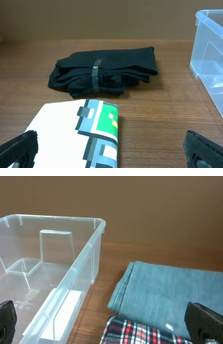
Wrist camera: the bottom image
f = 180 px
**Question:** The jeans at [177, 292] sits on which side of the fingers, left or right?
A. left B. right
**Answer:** B. right

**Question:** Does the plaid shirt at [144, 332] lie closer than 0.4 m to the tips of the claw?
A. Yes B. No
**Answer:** A. Yes

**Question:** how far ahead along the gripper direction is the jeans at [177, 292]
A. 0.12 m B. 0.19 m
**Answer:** B. 0.19 m

